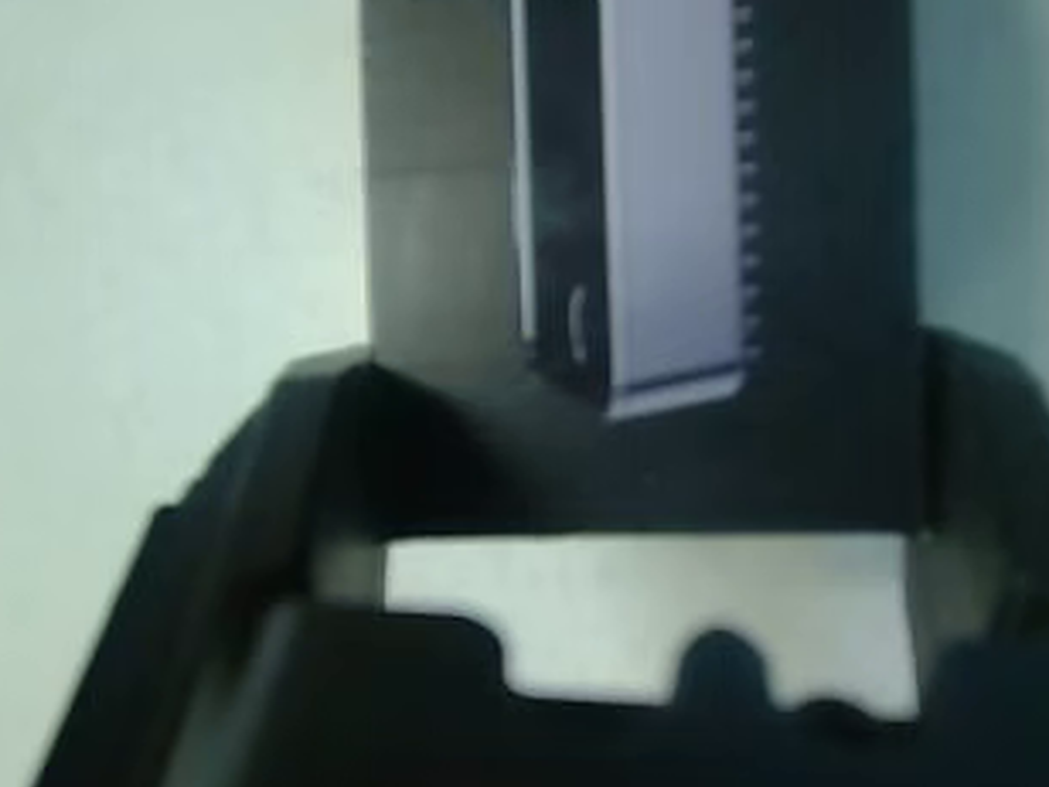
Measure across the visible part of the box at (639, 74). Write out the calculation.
Real span ≈ 5.5 cm
Opposite edges: (367, 82), (909, 68)
Span in pixels = √((909 - 367)² + (82 - 68)²) = 542 px
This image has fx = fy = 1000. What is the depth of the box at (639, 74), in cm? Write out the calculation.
Distance from the camera = focal length · real span / span in pixels = 1000 · 5.5 / 542 = 10.1 cm
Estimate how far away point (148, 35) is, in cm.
16.7
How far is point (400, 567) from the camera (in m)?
0.15
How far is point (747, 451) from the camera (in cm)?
10.1
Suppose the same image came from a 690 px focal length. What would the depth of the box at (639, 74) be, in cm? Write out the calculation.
Distance from the camera = focal length · real span / span in pixels = 690 · 5.5 / 542 = 7.0 cm
